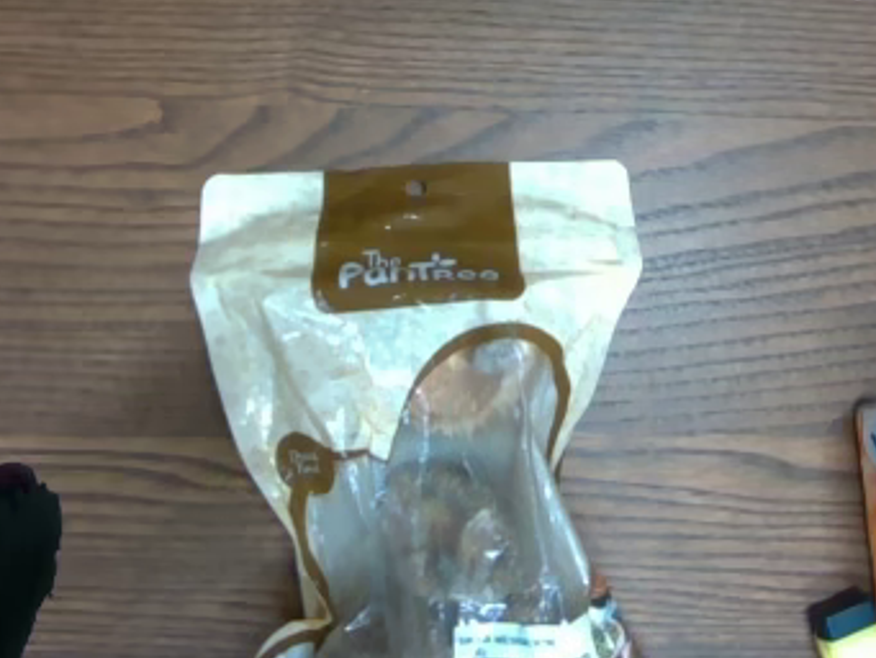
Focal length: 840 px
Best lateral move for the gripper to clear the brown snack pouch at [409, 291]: right.
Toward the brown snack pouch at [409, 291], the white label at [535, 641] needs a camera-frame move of 41 mm left, 109 mm up and 11 mm forward.
